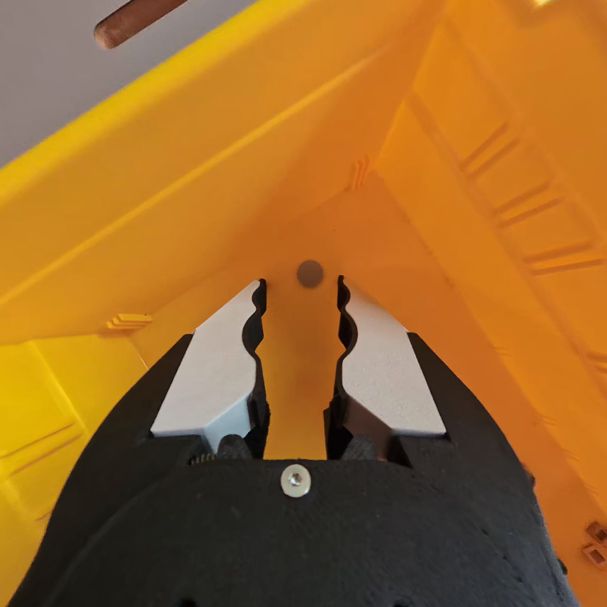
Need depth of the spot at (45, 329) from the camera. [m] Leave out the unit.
0.112

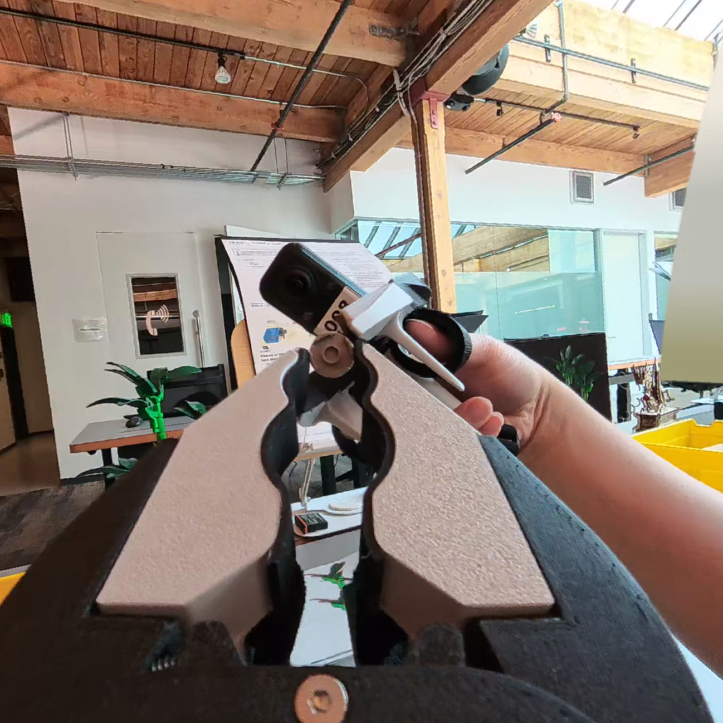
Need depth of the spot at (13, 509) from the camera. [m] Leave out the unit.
3.382

